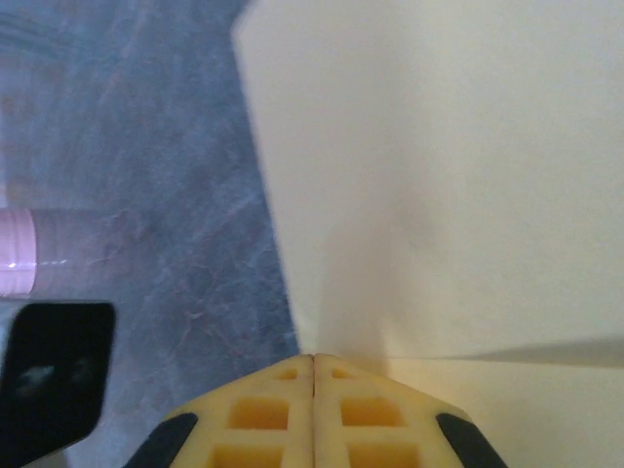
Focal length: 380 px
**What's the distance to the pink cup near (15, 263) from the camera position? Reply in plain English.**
The pink cup near (15, 263) lies at roughly 36.6 centimeters from the camera.

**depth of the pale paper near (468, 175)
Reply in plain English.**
The image puts the pale paper near (468, 175) at a depth of 8.7 centimeters.

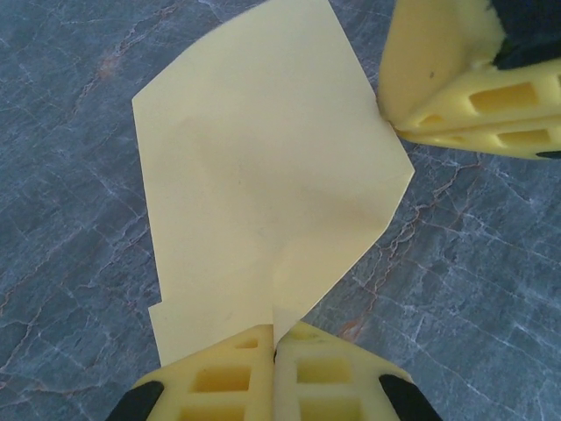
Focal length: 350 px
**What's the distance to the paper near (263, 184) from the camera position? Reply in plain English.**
The paper near (263, 184) lies at roughly 14.1 centimeters from the camera.

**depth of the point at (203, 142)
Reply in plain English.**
The image puts the point at (203, 142) at a depth of 14.9 centimeters.

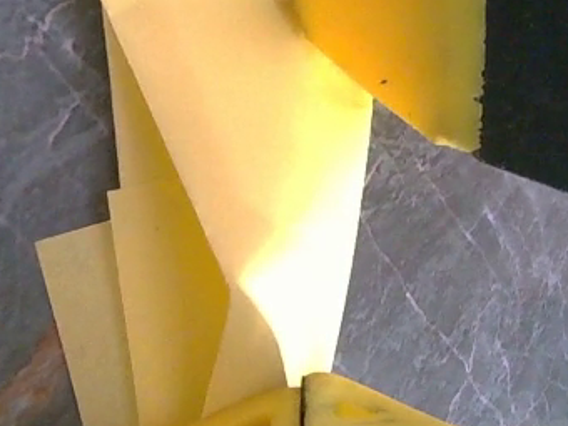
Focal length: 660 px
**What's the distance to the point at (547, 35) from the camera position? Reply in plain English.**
The point at (547, 35) lies at roughly 6.6 centimeters from the camera.

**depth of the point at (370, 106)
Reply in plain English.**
The image puts the point at (370, 106) at a depth of 10.5 centimeters.

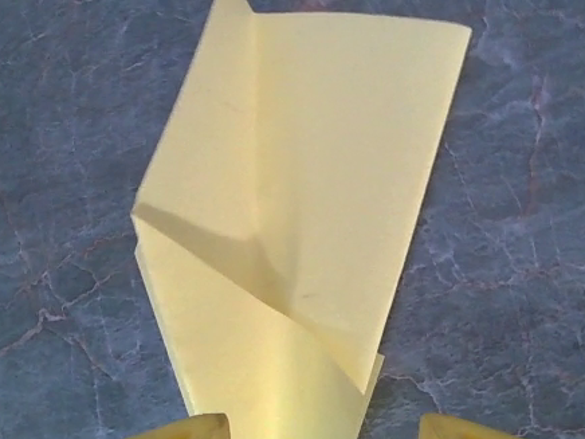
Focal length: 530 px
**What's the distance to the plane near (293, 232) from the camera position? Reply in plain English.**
The plane near (293, 232) lies at roughly 17.1 centimeters from the camera.

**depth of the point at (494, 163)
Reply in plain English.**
The image puts the point at (494, 163) at a depth of 14.8 centimeters.

